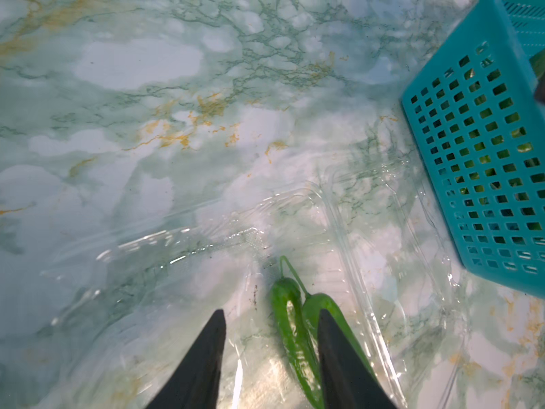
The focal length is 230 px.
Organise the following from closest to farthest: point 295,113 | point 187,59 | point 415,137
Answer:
point 187,59
point 295,113
point 415,137

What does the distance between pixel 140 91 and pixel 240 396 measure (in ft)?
0.665

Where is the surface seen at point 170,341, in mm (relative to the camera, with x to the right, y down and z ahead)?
(-62, 77, 141)

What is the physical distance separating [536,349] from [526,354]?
2.1 centimetres

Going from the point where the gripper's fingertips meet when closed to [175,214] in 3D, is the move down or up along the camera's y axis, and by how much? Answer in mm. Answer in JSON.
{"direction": "up", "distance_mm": 39}

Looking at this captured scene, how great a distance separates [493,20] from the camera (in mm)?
150

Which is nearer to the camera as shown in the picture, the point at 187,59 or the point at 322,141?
the point at 187,59

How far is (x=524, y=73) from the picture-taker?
0.481 feet

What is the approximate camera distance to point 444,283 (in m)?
0.231

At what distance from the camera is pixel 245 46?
0.194 metres

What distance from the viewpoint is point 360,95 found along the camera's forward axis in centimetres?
23.5

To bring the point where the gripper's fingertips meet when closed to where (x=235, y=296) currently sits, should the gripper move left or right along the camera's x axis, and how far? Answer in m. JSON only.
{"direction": "left", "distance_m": 0.023}

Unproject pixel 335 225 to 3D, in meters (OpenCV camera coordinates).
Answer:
(0.053, 0.016, 0.197)

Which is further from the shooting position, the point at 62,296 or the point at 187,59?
the point at 187,59

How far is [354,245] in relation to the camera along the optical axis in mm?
201

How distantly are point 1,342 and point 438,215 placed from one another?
34.0 cm

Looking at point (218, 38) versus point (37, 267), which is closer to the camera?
point (37, 267)

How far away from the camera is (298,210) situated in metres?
0.187

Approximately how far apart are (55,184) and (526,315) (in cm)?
45.2

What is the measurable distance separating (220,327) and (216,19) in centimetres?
21.8

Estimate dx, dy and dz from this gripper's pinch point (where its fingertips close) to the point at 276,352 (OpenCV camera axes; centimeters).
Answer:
(0.5, 5.0, 6.5)

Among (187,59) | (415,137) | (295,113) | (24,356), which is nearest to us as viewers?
(24,356)

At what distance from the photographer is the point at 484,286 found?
0.251m

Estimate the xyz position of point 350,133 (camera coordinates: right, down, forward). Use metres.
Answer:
(0.075, -0.065, 0.221)

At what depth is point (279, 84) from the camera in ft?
0.657

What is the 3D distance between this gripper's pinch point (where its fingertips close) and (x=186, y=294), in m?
0.074

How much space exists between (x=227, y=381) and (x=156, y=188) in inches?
4.89
